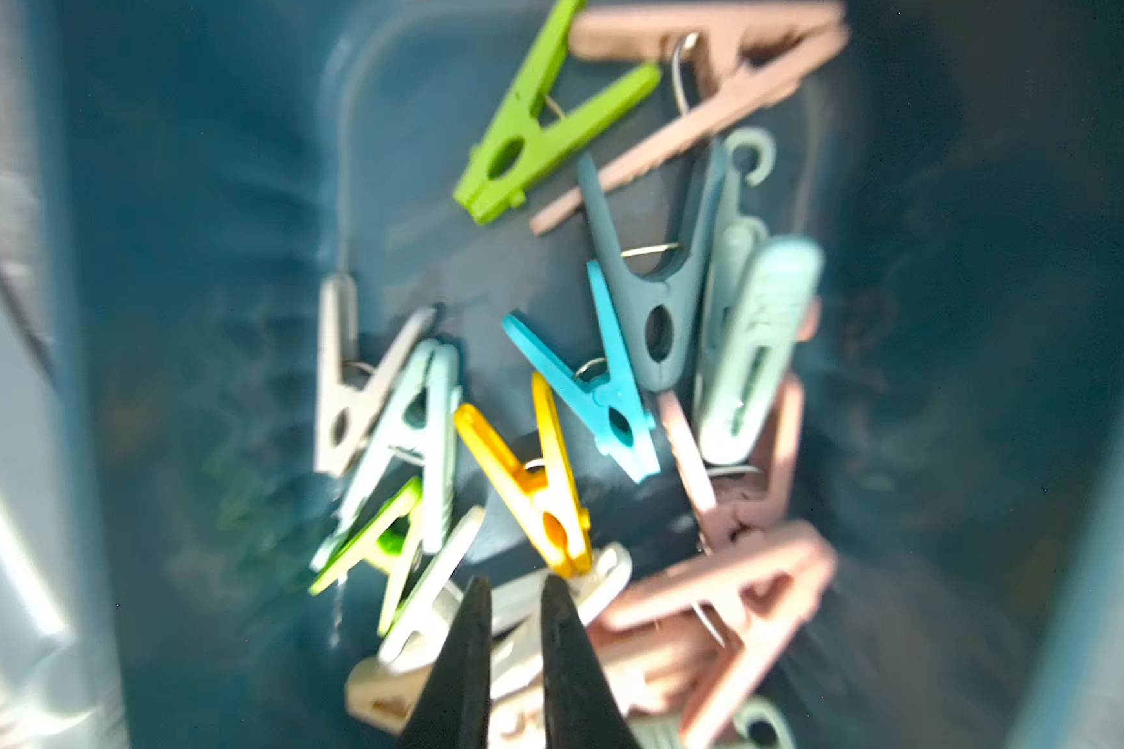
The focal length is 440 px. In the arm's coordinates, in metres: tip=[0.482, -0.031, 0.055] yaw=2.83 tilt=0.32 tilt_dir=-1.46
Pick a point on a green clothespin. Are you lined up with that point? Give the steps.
Green clothespin: at (522, 150)
Where the gripper would land: (532, 527)
Error right in the picture: about -0.005 m
Error up in the picture: about 0.095 m
Picture right, in the arm's axes = (cos(yaw), sin(yaw)) = (cos(2.83), sin(2.83)) = (-0.952, 0.307)
Picture up, in the arm's axes = (-sin(yaw), cos(yaw)) = (-0.307, -0.952)
Move = error right * picture right + error up * picture up = -0.005 * (-0.952, 0.307) + 0.095 * (-0.307, -0.952) = (-0.024, -0.092) m
Goal = tip + move = (0.482, -0.031) + (-0.024, -0.092) = (0.458, -0.123) m
Length of the move = sqrt((-0.024)^2 + (-0.092)^2) = 0.095 m
Lined up (within 0.02 m)? 0.095 >= 0.02, so no
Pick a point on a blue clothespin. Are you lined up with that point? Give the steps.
Blue clothespin: at (604, 400)
Where the gripper would land: (532, 527)
Error right in the picture: about 0.018 m
Error up in the picture: about 0.035 m
Picture right, in the arm's axes = (cos(yaw), sin(yaw)) = (cos(2.83), sin(2.83)) = (-0.952, 0.307)
Picture up, in the arm's axes = (-sin(yaw), cos(yaw)) = (-0.307, -0.952)
Move = error right * picture right + error up * picture up = 0.018 * (-0.952, 0.307) + 0.035 * (-0.307, -0.952) = (-0.028, -0.028) m
Goal = tip + move = (0.482, -0.031) + (-0.028, -0.028) = (0.454, -0.059) m
Length of the move = sqrt((-0.028)^2 + (-0.028)^2) = 0.040 m
Lined up (within 0.02 m)? 0.040 >= 0.02, so no
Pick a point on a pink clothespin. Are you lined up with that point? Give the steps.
Pink clothespin: at (789, 29)
Where the gripper would land: (532, 527)
Error right in the picture: about 0.055 m
Error up in the picture: about 0.116 m
Picture right, in the arm's axes = (cos(yaw), sin(yaw)) = (cos(2.83), sin(2.83)) = (-0.952, 0.307)
Picture up, in the arm's axes = (-sin(yaw), cos(yaw)) = (-0.307, -0.952)
Move = error right * picture right + error up * picture up = 0.055 * (-0.952, 0.307) + 0.116 * (-0.307, -0.952) = (-0.088, -0.094) m
Goal = tip + move = (0.482, -0.031) + (-0.088, -0.094) = (0.394, -0.125) m
Length of the move = sqrt((-0.088)^2 + (-0.094)^2) = 0.129 m
Lined up (within 0.02 m)? 0.129 >= 0.02, so no
